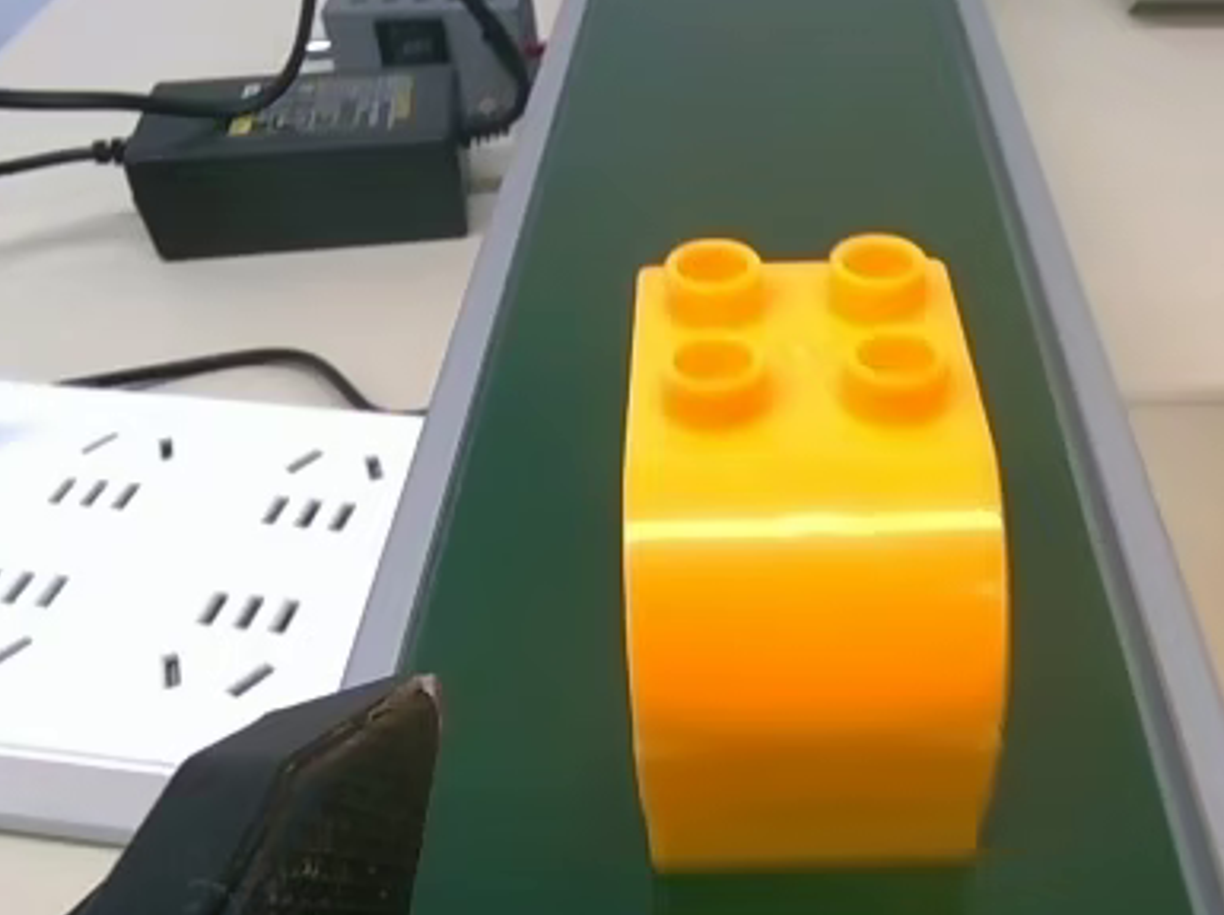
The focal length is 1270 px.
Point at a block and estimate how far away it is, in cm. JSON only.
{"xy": [812, 548], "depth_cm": 10.6}
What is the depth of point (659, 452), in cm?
11.2
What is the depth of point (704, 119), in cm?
24.7
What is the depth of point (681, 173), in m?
0.230
